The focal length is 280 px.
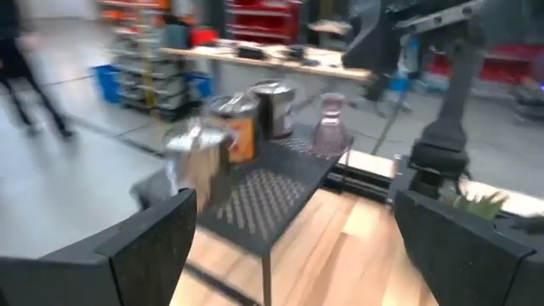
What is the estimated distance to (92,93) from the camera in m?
3.67

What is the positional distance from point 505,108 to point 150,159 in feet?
13.54

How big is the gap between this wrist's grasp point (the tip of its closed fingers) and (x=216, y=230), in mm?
225

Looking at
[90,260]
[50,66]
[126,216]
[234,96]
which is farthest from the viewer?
[50,66]

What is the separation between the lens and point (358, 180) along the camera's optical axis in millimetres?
603

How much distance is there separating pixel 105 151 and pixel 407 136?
2.82 m

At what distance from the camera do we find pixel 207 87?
11.430 ft

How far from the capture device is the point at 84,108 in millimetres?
3242

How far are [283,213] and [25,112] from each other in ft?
11.03

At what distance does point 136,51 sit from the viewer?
2.71 metres

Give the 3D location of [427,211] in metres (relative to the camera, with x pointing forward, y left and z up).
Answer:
(0.088, -0.049, -0.018)

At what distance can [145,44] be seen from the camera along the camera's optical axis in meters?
2.54

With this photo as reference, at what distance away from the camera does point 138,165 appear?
7.282ft

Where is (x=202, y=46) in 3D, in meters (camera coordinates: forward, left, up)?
(2.413, 0.630, 0.961)

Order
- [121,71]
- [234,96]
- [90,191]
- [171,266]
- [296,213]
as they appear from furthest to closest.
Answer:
1. [121,71]
2. [90,191]
3. [234,96]
4. [296,213]
5. [171,266]

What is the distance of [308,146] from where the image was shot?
0.47 metres

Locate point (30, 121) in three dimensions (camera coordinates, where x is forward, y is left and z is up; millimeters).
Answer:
(2718, 2439, 343)

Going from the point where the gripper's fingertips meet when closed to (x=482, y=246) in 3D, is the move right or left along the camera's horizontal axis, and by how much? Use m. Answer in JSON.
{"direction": "right", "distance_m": 0.042}

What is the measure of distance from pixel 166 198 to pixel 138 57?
2837 mm

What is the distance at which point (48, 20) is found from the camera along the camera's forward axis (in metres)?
4.48

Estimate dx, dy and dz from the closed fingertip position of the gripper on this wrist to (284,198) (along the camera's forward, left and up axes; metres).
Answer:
(0.251, -0.003, -0.037)

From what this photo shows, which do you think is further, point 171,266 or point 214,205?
point 214,205

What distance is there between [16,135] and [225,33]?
3.29 metres

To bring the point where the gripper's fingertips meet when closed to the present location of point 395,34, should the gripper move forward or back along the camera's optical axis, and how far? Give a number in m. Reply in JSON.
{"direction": "forward", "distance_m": 0.142}

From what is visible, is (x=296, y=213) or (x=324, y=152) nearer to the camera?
(x=296, y=213)

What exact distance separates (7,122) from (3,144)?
55.4 cm

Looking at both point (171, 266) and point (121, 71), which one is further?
point (121, 71)
